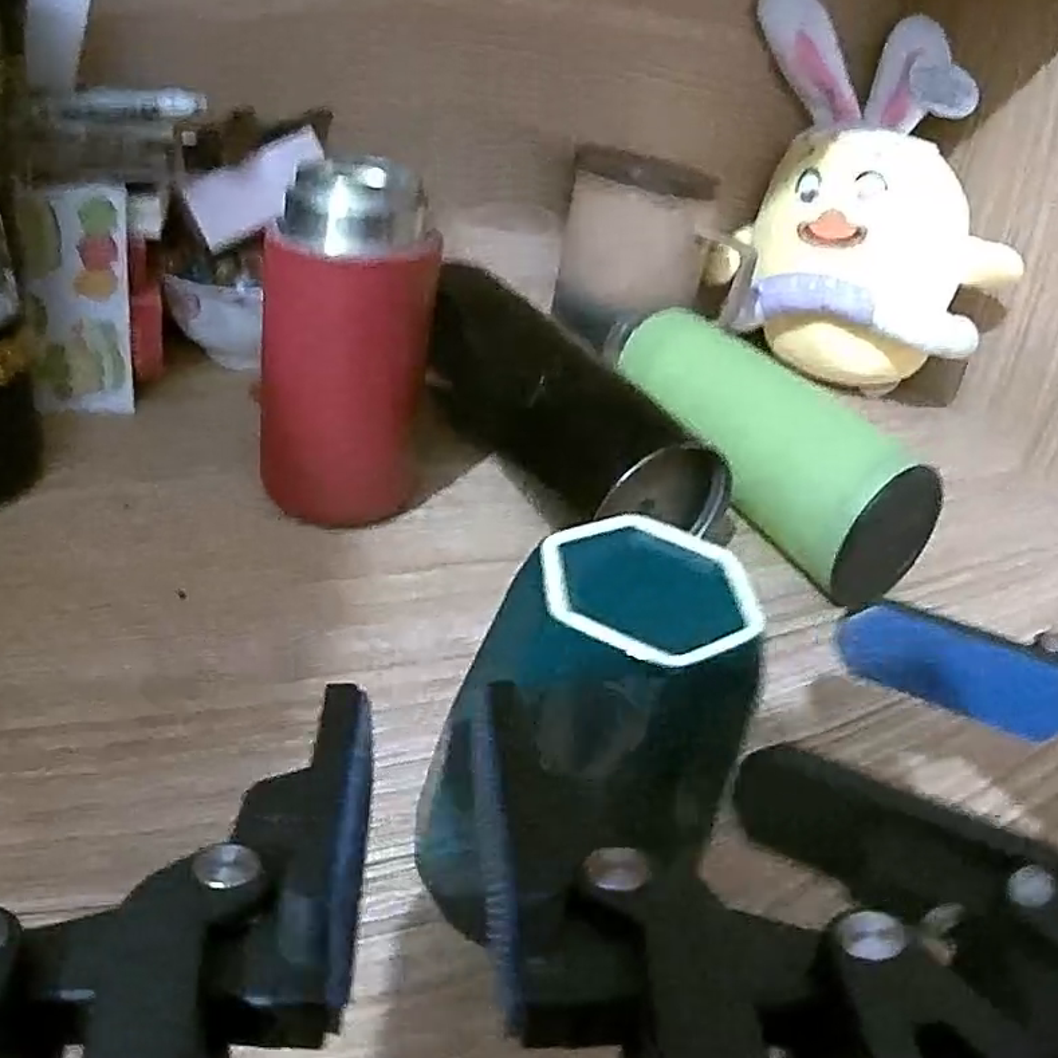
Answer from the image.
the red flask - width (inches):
2.2
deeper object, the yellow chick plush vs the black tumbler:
yellow chick plush
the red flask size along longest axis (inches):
5.2
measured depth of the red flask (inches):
9.9
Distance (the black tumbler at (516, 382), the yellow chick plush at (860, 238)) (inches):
11.1
